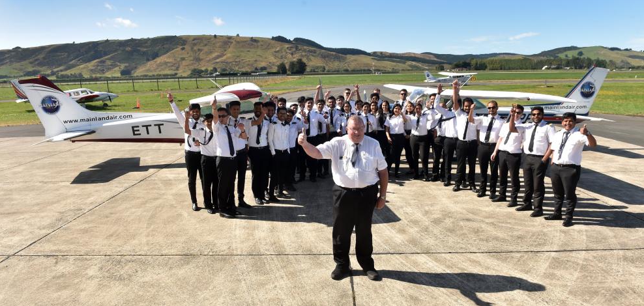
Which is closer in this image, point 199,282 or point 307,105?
point 199,282

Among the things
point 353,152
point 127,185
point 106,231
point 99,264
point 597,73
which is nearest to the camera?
point 353,152

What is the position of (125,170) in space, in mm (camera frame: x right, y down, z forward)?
(-5661, 496, 9663)

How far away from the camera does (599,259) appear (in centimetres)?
441

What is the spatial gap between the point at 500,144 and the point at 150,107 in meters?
26.8

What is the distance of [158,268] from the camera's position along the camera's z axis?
441 cm

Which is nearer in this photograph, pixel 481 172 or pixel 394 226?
pixel 394 226

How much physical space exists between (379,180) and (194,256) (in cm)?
282

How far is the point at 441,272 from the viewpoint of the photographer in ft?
13.8

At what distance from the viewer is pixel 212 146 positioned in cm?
597

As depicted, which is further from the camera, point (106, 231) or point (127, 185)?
point (127, 185)

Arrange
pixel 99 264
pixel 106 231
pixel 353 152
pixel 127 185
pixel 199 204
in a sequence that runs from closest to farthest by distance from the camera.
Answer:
pixel 353 152
pixel 99 264
pixel 106 231
pixel 199 204
pixel 127 185

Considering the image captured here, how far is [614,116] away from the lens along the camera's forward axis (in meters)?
19.2

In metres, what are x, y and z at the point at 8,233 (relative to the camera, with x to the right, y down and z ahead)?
(-5.22, 1.34, 5.58)

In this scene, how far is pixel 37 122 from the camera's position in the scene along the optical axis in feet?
67.8

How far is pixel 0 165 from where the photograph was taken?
33.8 ft

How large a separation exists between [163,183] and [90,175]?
2.50 metres

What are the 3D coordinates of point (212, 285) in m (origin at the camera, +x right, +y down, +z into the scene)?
(-1.30, 1.58, 4.00)

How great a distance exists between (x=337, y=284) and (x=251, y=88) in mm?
7262

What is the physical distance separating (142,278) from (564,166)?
6375 mm

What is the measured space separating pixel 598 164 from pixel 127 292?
1152 cm

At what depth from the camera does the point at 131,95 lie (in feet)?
141

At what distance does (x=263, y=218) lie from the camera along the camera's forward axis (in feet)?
19.9
